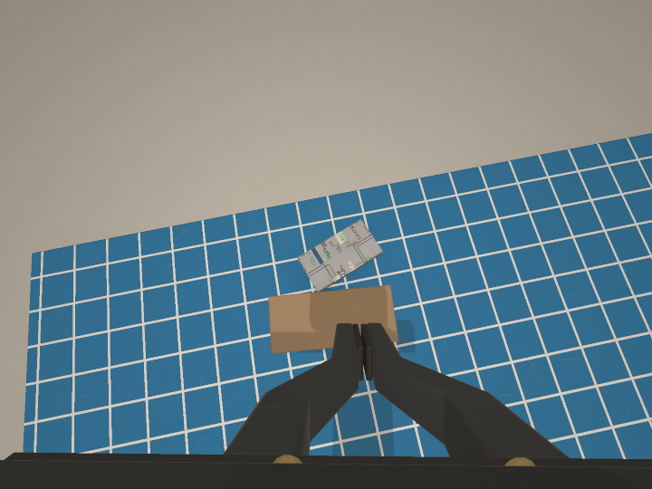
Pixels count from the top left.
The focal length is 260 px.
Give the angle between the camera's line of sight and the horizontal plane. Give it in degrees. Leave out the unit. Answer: 78
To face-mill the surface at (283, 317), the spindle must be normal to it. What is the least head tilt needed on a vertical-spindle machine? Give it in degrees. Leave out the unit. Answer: 0
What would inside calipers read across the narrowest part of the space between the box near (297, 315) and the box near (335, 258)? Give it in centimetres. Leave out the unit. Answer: 0.6
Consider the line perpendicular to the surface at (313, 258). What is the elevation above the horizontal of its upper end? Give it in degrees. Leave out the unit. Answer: 90
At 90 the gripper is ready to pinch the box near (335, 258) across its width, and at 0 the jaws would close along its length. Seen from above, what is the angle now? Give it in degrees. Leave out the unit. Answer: 31
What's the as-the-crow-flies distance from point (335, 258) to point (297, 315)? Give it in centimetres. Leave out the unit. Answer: 17.7
